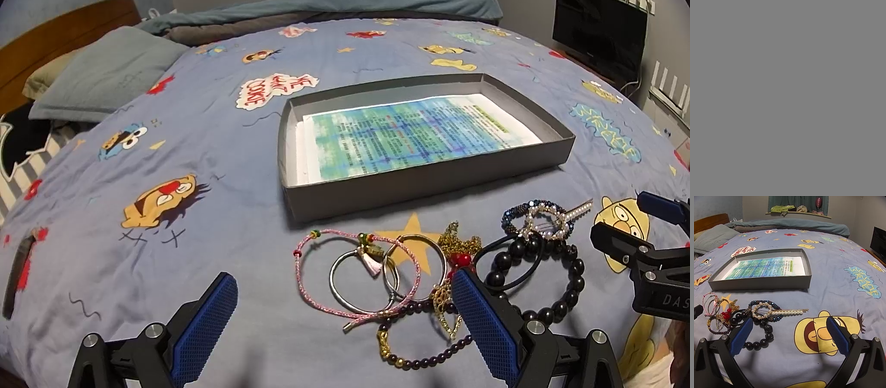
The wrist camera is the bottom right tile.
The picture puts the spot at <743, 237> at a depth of 731mm.
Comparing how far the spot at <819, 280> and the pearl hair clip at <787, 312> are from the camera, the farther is the spot at <819, 280>.
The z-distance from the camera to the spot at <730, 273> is 273mm.
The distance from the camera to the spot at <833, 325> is 85mm.
